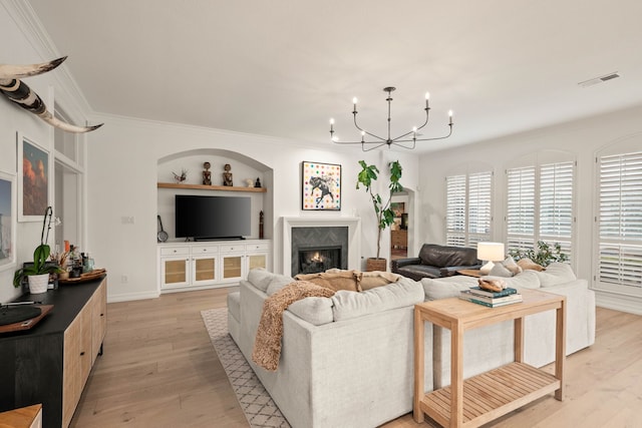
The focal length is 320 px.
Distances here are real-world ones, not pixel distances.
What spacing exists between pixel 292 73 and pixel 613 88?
143 inches

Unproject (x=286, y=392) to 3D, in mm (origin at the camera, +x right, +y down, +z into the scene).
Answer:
(-218, 1126, 2047)

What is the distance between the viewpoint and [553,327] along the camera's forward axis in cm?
282

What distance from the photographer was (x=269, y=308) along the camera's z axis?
217 centimetres

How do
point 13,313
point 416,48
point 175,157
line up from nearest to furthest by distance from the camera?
point 13,313
point 416,48
point 175,157

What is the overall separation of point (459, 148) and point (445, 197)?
1.08 metres

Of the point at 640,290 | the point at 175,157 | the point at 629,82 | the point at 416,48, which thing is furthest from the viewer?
the point at 175,157

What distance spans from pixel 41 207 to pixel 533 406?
414 cm

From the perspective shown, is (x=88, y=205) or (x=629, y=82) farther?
(x=88, y=205)

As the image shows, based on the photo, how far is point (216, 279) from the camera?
18.7 feet

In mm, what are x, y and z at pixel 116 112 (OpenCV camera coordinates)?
(-2928, -1453, 4656)

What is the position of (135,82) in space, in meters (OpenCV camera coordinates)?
(-2.04, -1.45, 3.58)

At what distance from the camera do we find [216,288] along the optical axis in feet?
18.8

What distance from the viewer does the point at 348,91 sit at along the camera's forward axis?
12.4 ft

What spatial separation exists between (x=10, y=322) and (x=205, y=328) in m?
2.32

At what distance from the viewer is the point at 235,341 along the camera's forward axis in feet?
10.9

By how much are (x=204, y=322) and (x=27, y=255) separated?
6.40ft

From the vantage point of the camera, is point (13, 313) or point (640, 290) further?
point (640, 290)

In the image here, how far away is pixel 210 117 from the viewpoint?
486 cm

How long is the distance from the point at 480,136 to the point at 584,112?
5.25ft

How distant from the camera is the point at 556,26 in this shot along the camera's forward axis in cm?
246

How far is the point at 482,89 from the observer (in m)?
3.72

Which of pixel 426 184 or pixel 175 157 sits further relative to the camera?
pixel 426 184
